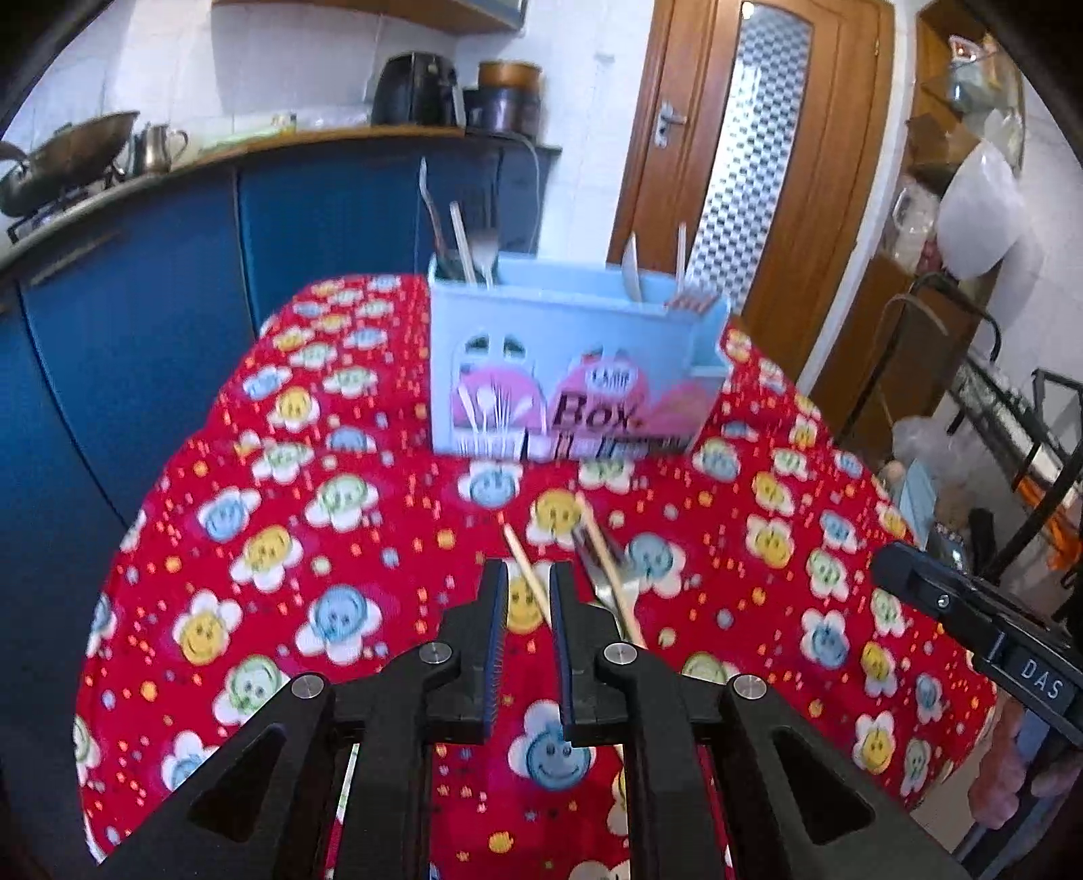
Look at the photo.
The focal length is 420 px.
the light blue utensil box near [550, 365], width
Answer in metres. 0.124 metres.
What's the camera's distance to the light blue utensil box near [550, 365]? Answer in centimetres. 21.8 centimetres.
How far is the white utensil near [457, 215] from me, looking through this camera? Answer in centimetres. 20.3 centimetres.
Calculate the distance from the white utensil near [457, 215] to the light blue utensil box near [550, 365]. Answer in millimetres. 103 millimetres.
